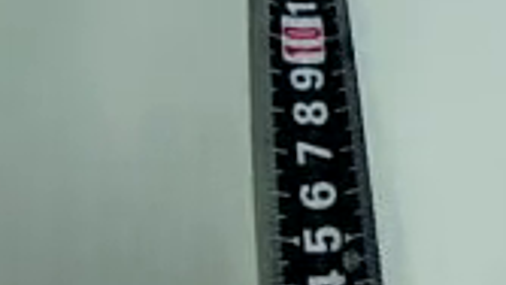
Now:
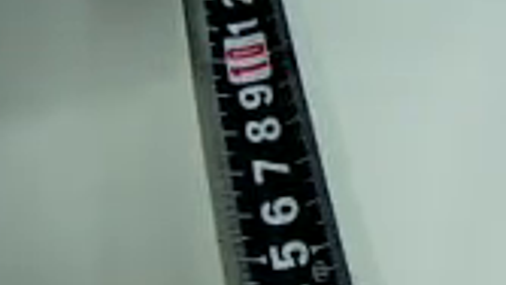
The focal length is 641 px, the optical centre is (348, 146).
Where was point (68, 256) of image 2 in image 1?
out of view
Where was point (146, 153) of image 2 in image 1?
out of view
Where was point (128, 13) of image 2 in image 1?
out of view
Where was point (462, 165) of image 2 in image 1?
out of view
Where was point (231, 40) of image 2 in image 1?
out of view
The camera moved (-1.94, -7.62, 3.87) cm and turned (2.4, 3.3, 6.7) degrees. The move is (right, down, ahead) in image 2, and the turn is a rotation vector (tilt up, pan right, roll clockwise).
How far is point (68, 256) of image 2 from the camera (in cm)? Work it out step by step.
In image 1: out of view, so can't triangulate
Depth by eye ≈ 14.7 cm
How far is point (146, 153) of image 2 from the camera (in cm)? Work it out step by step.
In image 1: out of view, so can't triangulate
Depth by eye ≈ 15.8 cm
